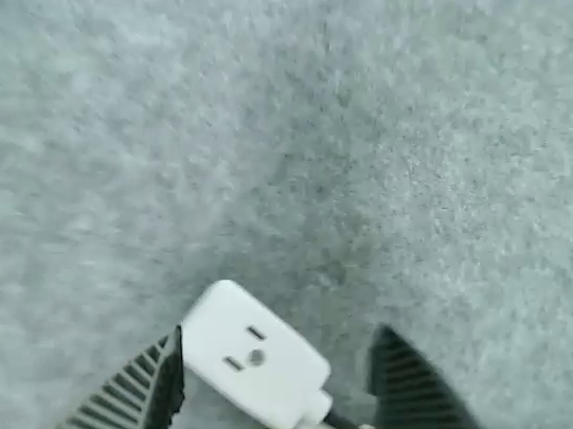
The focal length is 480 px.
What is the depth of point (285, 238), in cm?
17.9
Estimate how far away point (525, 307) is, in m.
0.207
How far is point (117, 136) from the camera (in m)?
0.166
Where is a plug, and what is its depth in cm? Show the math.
Pixel: (239, 346)
Endpoints: (192, 309), (324, 416)
Size in the image = √((324 − 192)² + (416 − 309)²) = 170 px
Real size ≈ 5.2 cm
Distance = focal length × real size ÷ size in the image = 480 × 5.2 ÷ 170 = 14.7 cm
